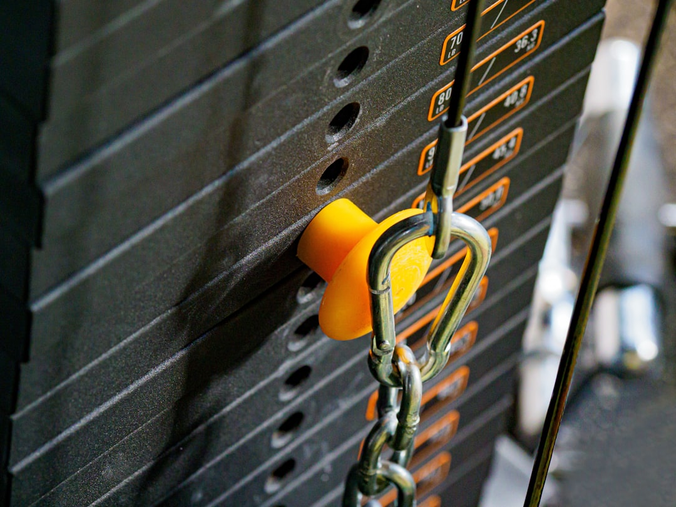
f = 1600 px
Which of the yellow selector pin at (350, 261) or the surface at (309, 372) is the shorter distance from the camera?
yellow selector pin at (350, 261)
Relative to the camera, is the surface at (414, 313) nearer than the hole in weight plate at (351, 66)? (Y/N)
N.
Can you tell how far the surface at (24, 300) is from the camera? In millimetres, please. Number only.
580
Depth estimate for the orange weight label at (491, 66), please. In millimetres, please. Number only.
725
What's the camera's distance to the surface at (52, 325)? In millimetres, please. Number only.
596
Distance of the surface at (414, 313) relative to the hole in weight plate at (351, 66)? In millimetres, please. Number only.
221
